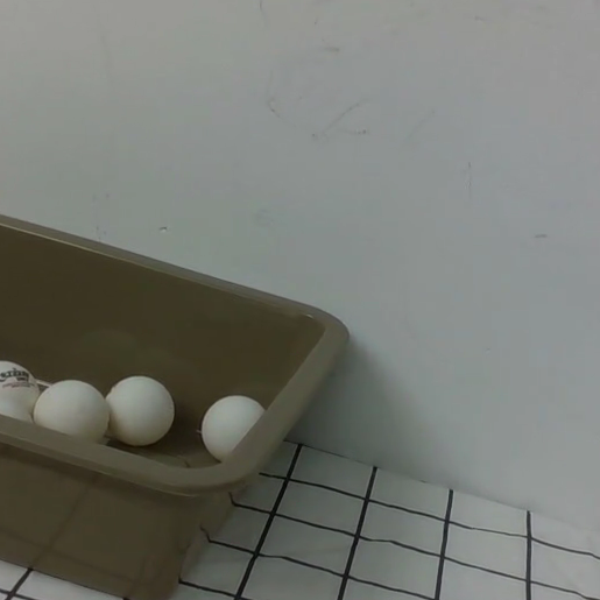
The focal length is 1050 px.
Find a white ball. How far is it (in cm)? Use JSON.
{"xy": [142, 408], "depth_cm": 59.7}
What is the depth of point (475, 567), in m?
0.576
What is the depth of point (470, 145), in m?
0.564
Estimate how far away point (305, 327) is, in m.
0.607
